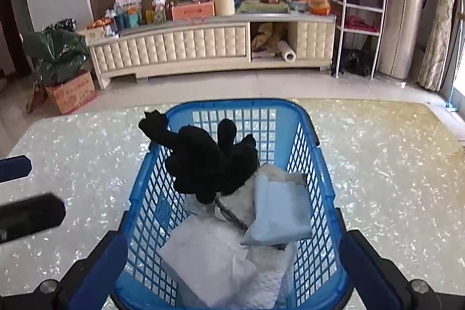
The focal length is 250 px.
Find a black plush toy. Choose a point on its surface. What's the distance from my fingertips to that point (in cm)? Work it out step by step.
Where the fingertips would meet: pixel (236, 228), depth ≈ 12.9 cm
Black plush toy: pixel (203, 167), depth ≈ 25.9 cm
Forward = object depth − fingertip depth = 25.9 − 12.9 = 13.0 cm
Right of the fingertips ≈ -3.3 cm
Down from the fingertips ≈ -2.8 cm
Distance = √(forward² + right² + down²) = √(13.0² + (-3.3)² + (-2.8)²) = 13.7 cm
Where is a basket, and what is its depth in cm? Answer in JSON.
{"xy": [146, 294], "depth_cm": 18.7}
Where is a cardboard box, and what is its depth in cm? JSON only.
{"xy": [72, 94], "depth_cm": 143.2}
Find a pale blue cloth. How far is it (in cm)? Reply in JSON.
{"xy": [282, 202], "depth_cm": 24.8}
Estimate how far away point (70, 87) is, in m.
1.402
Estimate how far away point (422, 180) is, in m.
0.360
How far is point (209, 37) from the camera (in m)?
1.486
